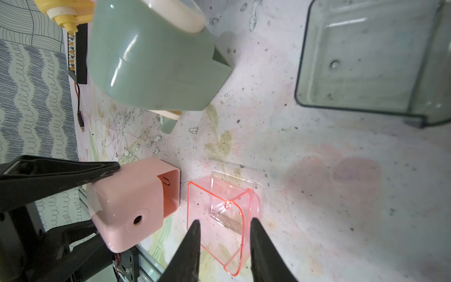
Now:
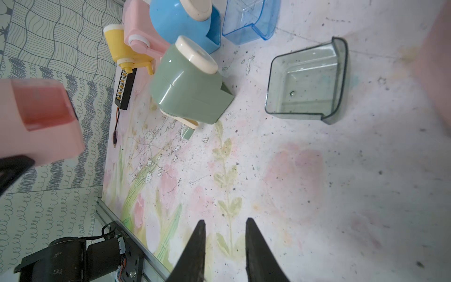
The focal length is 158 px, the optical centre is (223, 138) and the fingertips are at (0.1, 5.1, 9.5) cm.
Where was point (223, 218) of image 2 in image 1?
[226, 229]
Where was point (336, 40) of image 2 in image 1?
out of view
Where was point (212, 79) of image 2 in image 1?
[198, 43]
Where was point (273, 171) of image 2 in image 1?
[297, 183]
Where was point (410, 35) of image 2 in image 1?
out of view
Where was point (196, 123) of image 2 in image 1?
[179, 112]
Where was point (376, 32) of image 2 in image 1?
out of view
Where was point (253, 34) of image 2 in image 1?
out of view
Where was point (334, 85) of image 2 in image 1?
[423, 49]
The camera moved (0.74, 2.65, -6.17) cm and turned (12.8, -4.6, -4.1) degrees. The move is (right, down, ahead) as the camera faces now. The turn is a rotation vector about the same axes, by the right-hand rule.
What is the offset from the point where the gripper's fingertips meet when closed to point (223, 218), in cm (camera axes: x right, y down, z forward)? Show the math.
Match in image 1: (226, 229)
Lens distortion: small
Corrected for the turn = (226, 229) rotated by (-12.8, 4.6, 4.1) degrees = (231, 285)
Disparity in y = 285 − 218 = 67 px
Pixels from centre = 285 − 138 = 147 px
Depth = (focal length × move down − pixels from centre × move ahead) / disparity = (158 × 2.65 − 147 × (-6.17)) / 67 = (418.7 − (-906.99)) / 67 = 1325.69 / 67 = 19.8 cm
Right of the camera ≈ 0.0 cm
Down from the camera ≈ 9.4 cm
Offset = (right, down, depth) − fingertips = (0.0, 9.4, 19.8) − (0.1, 5.1, 9.5) = (-0.1, 4.3, 10.3) cm
Between the fingers? no
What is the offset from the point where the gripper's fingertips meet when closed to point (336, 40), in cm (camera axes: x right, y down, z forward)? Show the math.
Match in image 1: out of view, so can't triangulate
Depth by eye ≈ 11.2 cm
Right of the camera ≈ 8.1 cm
Down from the camera ≈ -6.5 cm
Offset = (right, down, depth) − fingertips = (8.1, -6.5, 11.2) − (0.1, 5.1, 9.5) = (8.0, -11.6, 1.7) cm
Between the fingers? no
